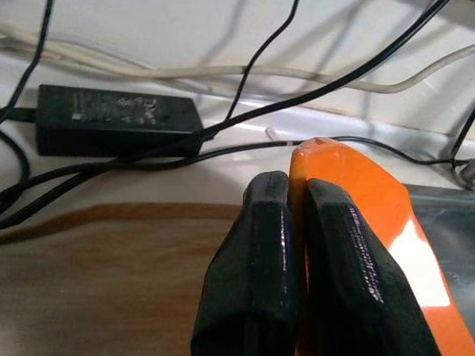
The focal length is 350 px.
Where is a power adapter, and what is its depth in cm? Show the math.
Position in the image: (111, 119)
Opposite edges: (35, 119), (201, 126)
Apparent span = sqrt((201 - 35)**2 + (126 - 119)**2) = 166 px
True span ~ 12.9 cm
Distance = focal length * true span / apparent span = 350 * 12.9 / 166 = 27.2 cm
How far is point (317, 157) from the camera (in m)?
0.121
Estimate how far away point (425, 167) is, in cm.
50.0
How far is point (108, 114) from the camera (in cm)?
28.8
